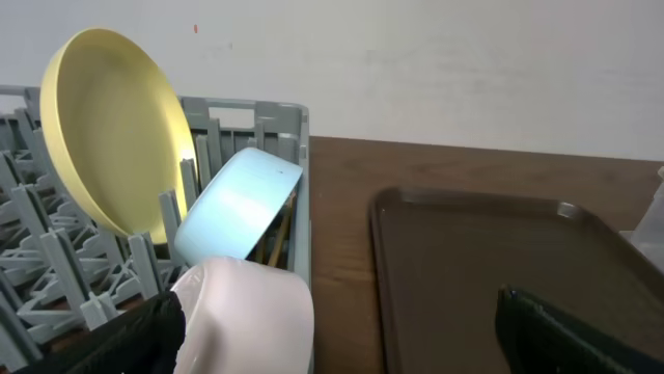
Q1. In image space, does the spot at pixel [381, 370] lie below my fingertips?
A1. Yes.

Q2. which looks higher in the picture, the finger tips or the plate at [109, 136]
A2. In the picture, the plate at [109, 136] appears higher than the finger tips.

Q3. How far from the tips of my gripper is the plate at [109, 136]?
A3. Right now, the plate at [109, 136] is 278 millimetres from the gripper tips.

